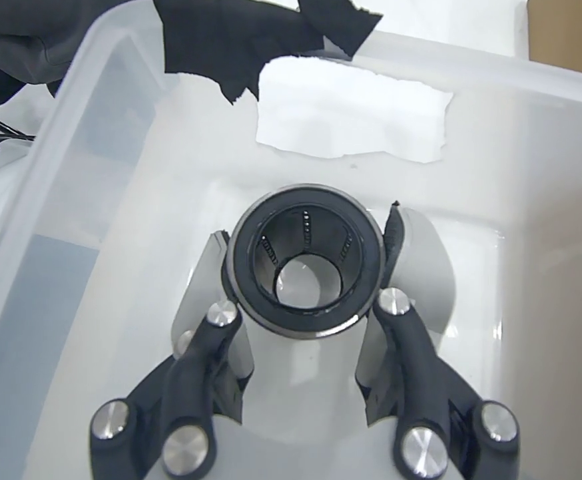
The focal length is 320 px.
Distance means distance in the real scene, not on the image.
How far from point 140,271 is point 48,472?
0.101 metres

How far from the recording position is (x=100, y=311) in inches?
6.63

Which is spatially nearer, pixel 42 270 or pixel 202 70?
pixel 42 270

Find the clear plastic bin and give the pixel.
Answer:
(570, 87)

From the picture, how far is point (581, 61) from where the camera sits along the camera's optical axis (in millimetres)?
142

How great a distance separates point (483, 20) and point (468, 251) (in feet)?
0.603

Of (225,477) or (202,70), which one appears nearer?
(225,477)

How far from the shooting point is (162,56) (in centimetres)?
10.7

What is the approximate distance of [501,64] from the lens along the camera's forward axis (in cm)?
8.4

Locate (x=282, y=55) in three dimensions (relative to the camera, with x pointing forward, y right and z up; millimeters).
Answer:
(98, -3, 58)

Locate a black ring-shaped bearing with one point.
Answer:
(305, 267)

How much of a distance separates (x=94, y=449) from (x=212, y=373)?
0.027m

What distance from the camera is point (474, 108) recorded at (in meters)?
0.098

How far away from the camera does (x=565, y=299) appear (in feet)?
0.401

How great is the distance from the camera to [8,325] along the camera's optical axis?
0.082 metres

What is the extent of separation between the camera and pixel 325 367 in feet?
0.524

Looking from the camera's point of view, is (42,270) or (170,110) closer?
(42,270)

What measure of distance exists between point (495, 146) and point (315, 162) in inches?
3.12

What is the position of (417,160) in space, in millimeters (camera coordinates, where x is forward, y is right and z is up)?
(134, 55, 35)
